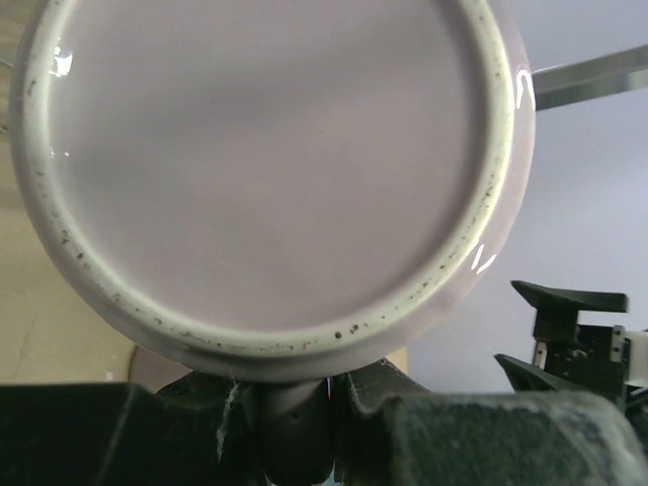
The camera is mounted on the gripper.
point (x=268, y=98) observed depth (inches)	3.0
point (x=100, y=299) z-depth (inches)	2.8
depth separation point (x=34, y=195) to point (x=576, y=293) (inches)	15.6
